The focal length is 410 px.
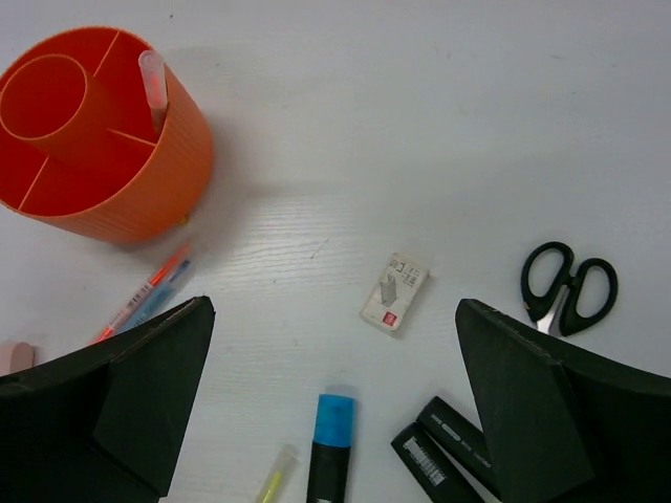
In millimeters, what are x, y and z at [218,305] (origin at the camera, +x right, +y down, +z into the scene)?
(-92, 45, 334)

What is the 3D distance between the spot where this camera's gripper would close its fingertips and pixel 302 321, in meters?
0.178

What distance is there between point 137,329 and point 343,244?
0.761 ft

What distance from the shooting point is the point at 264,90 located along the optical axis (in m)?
0.378

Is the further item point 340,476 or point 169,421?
point 340,476

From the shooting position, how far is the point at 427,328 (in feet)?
1.010

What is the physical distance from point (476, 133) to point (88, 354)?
326mm

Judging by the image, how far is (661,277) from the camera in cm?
29.4

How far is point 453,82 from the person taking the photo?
13.94 inches

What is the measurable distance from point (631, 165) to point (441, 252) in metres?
0.162

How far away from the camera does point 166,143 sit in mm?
273

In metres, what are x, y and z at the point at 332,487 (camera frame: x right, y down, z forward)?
(0.001, 0.161, 0.278)

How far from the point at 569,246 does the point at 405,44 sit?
0.223m

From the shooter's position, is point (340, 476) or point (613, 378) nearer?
point (613, 378)

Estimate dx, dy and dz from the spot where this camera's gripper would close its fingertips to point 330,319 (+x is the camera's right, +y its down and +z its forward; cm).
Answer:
(-0.1, 3.3, 17.0)

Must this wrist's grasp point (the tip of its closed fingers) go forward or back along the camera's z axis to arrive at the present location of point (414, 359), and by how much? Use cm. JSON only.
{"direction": "forward", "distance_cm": 15.4}

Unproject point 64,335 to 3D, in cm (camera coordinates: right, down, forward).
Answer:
(-22.6, 7.3, 34.6)

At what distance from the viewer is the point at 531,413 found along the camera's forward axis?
9.2 centimetres

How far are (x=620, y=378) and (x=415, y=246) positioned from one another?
25.1cm

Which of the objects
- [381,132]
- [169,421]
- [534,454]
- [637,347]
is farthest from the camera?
[381,132]

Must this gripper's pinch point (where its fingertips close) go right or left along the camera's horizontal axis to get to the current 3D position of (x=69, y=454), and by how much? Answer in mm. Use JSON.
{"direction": "left", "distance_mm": 46}

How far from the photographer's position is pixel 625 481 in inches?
2.55

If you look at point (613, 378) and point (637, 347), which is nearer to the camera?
point (613, 378)

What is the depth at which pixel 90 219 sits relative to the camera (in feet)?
0.901

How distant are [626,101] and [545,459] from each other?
351 mm

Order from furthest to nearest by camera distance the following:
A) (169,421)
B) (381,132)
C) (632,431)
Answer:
(381,132)
(169,421)
(632,431)

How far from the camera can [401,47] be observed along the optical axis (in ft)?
1.213
